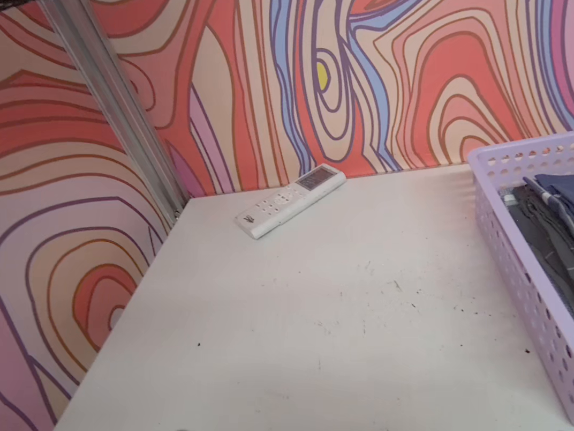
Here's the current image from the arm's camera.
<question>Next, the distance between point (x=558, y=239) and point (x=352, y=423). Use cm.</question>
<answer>I get 22.5 cm.</answer>
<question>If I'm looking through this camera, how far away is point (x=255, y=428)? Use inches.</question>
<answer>Somewhere near 11.3 in.</answer>
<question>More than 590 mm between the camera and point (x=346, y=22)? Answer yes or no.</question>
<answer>no</answer>
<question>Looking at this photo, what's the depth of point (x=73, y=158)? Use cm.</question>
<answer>Roughly 49.0 cm from the viewpoint.</answer>
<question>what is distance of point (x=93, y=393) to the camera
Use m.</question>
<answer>Roughly 0.369 m from the viewpoint.</answer>
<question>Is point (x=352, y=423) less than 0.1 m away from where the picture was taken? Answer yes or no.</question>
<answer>no</answer>
